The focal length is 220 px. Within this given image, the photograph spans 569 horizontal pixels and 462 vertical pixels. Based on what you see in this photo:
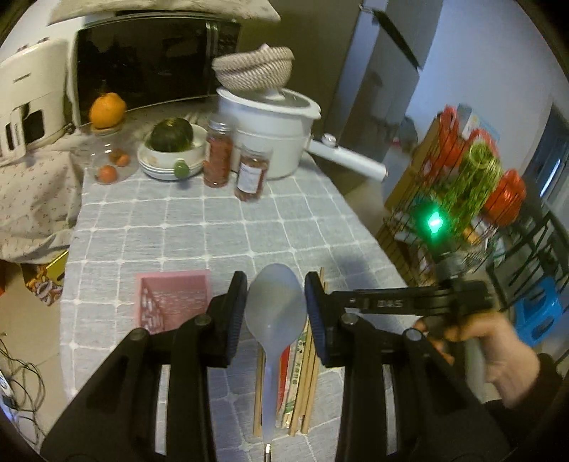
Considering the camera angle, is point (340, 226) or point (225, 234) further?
point (340, 226)

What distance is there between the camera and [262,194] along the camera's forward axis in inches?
18.23

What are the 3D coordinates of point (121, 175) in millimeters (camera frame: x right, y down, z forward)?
(-345, -109, 395)

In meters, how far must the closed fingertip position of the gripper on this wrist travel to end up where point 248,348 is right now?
0.171

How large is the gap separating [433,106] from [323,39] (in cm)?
243.2

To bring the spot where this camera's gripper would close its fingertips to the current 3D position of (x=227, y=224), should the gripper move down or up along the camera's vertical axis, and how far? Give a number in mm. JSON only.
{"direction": "up", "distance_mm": 33}

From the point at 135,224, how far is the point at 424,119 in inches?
117.52

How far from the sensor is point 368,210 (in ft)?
3.550

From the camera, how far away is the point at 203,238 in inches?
13.76

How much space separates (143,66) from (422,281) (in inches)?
35.84

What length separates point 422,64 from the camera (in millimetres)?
743

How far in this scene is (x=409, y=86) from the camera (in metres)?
0.800

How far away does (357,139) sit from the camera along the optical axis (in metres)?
0.709

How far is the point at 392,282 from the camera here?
363mm

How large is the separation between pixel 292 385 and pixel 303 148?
1.515 feet

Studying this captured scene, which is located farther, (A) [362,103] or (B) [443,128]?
(A) [362,103]

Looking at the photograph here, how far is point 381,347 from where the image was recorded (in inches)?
2.38

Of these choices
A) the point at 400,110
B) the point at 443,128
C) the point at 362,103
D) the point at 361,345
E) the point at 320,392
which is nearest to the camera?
the point at 361,345

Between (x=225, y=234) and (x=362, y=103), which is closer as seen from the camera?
(x=225, y=234)

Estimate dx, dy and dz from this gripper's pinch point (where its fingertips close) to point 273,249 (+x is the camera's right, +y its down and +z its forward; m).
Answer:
(-0.003, 0.008, 0.238)

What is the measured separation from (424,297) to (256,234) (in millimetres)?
291

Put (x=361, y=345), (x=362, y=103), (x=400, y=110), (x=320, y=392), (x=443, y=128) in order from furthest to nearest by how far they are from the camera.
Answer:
(x=400, y=110) > (x=362, y=103) > (x=443, y=128) > (x=320, y=392) > (x=361, y=345)

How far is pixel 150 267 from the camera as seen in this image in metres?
0.287

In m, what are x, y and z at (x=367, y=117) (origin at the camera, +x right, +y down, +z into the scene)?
(0.324, -0.370, 0.650)

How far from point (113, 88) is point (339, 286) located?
0.627 metres

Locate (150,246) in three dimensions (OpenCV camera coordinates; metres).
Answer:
(-0.201, 0.036, 0.310)

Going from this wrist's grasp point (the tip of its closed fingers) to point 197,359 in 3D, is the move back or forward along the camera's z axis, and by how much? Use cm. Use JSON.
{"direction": "back", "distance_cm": 7.4}
